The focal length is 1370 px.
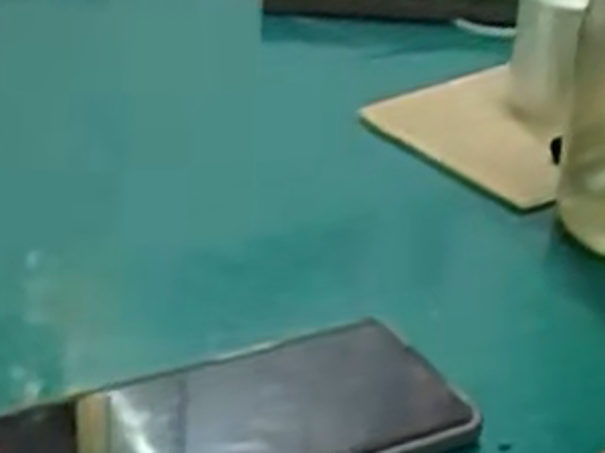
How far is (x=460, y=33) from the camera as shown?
2.736 feet

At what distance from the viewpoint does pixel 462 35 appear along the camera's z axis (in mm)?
834

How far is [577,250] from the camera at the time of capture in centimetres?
64.0

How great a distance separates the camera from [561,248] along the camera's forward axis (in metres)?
0.64
